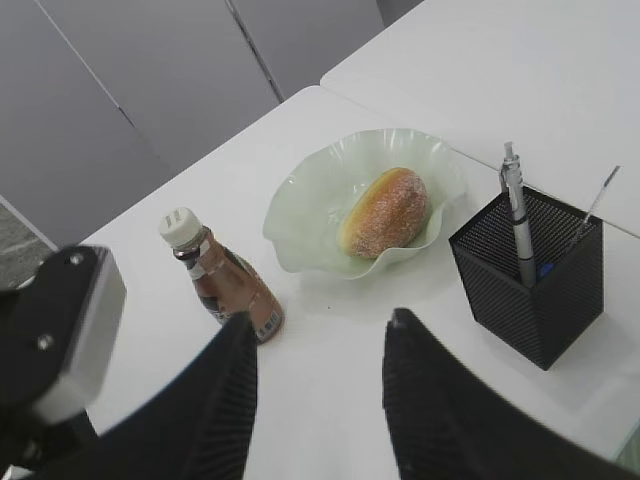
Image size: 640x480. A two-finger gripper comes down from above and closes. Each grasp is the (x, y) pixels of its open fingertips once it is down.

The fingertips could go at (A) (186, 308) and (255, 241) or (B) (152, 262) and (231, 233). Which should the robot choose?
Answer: B

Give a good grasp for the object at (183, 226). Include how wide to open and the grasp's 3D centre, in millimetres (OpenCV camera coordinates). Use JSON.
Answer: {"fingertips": [[152, 261], [231, 233]], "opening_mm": 79, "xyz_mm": [-114, 24, 427]}

